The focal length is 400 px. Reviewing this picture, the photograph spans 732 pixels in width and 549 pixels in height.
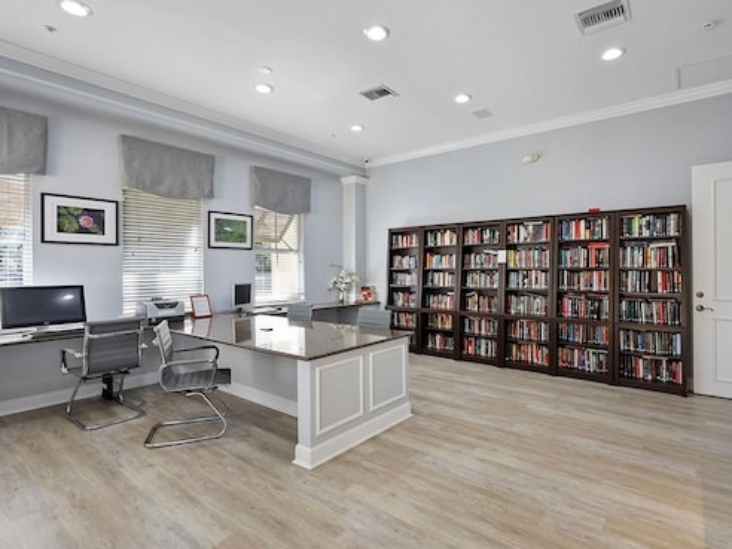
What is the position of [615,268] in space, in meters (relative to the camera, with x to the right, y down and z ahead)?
(2.71, -0.06, 4.14)

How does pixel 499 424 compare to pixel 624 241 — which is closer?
pixel 499 424

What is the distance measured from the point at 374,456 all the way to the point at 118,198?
12.1ft

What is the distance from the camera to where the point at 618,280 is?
413 cm

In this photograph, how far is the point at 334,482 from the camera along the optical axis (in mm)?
2377

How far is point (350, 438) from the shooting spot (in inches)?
111

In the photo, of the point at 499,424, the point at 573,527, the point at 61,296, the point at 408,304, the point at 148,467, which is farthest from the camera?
the point at 408,304

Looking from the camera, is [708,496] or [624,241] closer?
[708,496]

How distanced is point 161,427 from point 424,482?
2212 mm

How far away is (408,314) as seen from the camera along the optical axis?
6045mm

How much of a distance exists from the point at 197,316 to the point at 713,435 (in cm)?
488

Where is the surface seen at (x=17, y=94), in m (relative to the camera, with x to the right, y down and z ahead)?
(-3.02, -1.57, 3.72)

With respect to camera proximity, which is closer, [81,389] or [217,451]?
[217,451]

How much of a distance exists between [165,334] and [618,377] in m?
4.39

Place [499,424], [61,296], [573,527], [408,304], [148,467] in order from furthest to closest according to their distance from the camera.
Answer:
[408,304], [61,296], [499,424], [148,467], [573,527]

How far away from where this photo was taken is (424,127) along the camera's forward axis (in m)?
5.07

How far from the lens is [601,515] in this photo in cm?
196

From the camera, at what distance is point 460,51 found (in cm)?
328

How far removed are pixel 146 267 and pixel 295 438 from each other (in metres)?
2.74

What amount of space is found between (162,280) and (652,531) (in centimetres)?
480

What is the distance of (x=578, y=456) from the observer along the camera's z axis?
2.58 metres

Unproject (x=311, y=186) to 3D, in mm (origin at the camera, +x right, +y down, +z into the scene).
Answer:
(-819, -1357, 6275)

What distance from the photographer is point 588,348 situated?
14.4 feet
